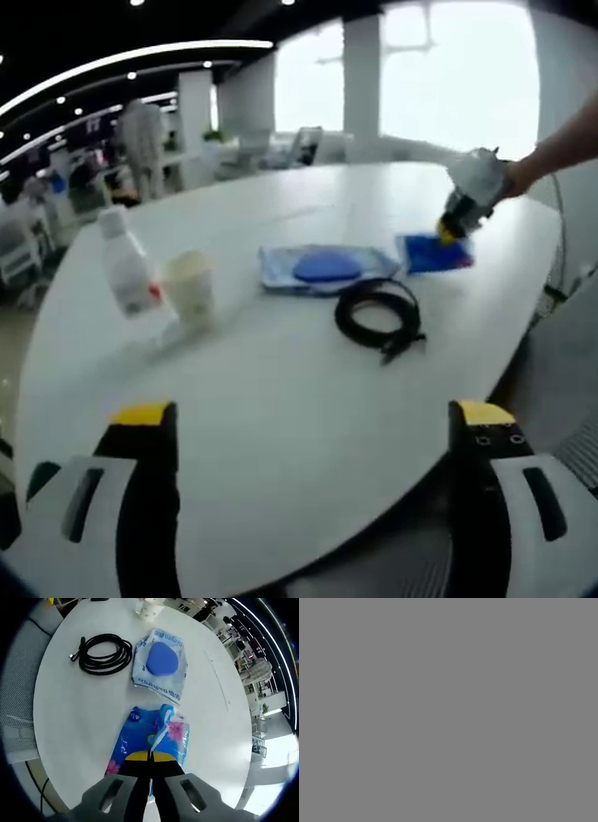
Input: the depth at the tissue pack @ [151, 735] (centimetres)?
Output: By my estimate, the tissue pack @ [151, 735] is 12.5 cm from the camera.
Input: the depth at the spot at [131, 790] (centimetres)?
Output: By my estimate, the spot at [131, 790] is 4.5 cm from the camera.
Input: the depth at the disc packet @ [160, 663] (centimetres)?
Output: By my estimate, the disc packet @ [160, 663] is 19.5 cm from the camera.
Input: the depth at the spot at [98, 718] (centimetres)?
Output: By my estimate, the spot at [98, 718] is 13.7 cm from the camera.
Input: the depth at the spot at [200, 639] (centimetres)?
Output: By my estimate, the spot at [200, 639] is 37.5 cm from the camera.
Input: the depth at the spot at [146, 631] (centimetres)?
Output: By my estimate, the spot at [146, 631] is 22.8 cm from the camera.
